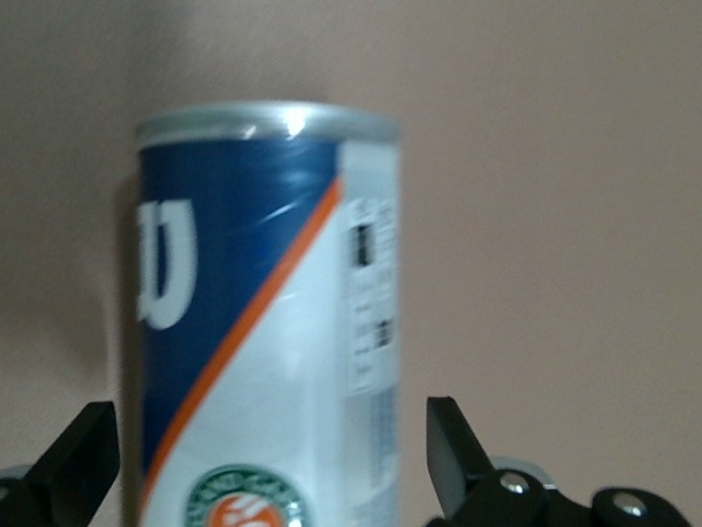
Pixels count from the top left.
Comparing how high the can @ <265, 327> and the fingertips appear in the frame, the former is higher.
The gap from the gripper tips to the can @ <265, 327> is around 46 mm.
